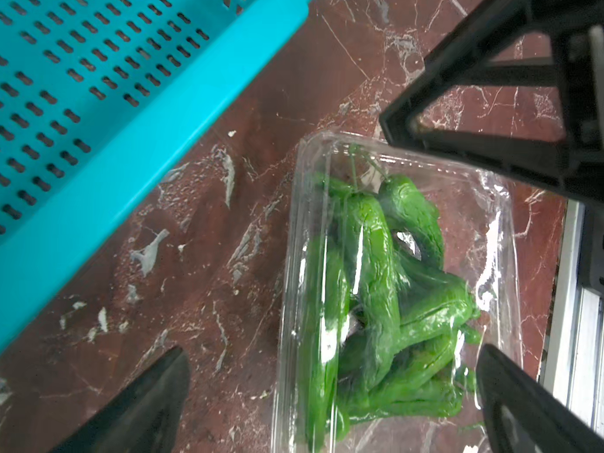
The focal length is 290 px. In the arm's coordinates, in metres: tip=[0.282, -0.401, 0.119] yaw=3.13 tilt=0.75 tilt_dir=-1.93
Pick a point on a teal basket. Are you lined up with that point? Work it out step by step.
Teal basket: pixel (92, 42)
Going straight down, the gripper lands at: (283, 311)
Error right in the image ≈ -0.125 m
Error up in the image ≈ 0.153 m
Image right, in the arm's axes = (cos(yaw), sin(yaw)) = (cos(3.13), sin(3.13)) = (-1.000, 0.012)
Image up, in the arm's axes = (-sin(yaw), cos(yaw)) = (-0.012, -1.000)
Move = error right × image right + error up × image up = -0.125 × (-1.000, 0.012) + 0.153 × (-0.012, -1.000) = (0.123, -0.154) m
New position = tip + move = (0.282, -0.401) + (0.123, -0.154) = (0.405, -0.555) m
Length of the move = √(0.123² + (-0.154)²) = 0.197 m
Lined up (within 0.02 m)? 0.197 ≥ 0.02, so no
